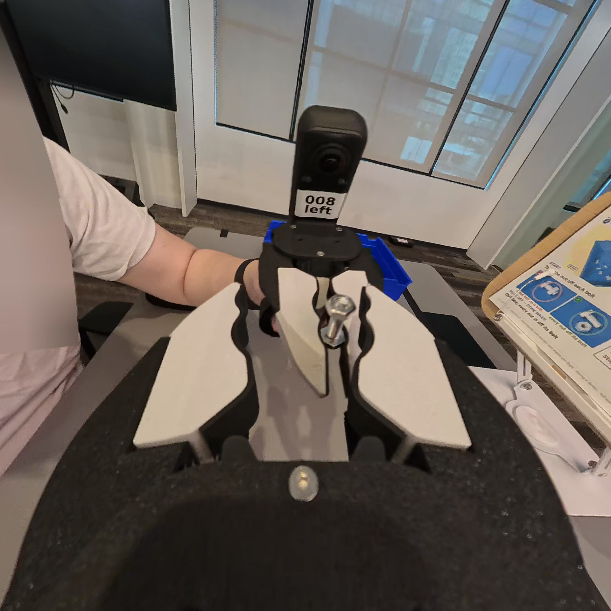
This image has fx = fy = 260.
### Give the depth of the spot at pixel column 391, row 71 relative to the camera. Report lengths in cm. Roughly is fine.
Maybe 226cm.

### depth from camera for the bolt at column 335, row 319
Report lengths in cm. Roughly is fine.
Somewhere near 14cm.

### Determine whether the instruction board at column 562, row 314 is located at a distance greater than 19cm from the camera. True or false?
true

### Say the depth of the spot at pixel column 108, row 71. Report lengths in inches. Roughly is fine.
The spot at pixel column 108, row 71 sits about 45in away.

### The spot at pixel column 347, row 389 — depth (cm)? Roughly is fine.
The depth is 14cm.

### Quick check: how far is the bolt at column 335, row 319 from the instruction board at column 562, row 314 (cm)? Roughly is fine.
Somewhere around 37cm.

